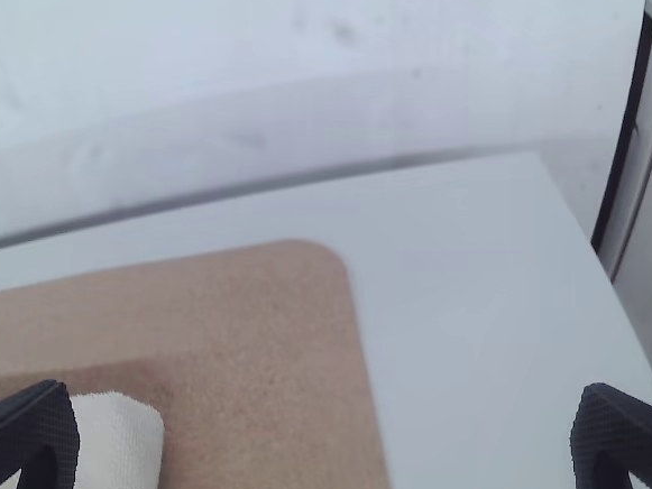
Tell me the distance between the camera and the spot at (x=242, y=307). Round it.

approx. 16 in

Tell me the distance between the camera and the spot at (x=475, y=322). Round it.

approx. 15 in

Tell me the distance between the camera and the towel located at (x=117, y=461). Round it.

approx. 12 in

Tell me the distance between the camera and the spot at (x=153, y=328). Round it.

approx. 16 in

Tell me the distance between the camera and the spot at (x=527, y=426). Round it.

approx. 13 in

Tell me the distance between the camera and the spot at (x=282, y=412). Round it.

approx. 14 in

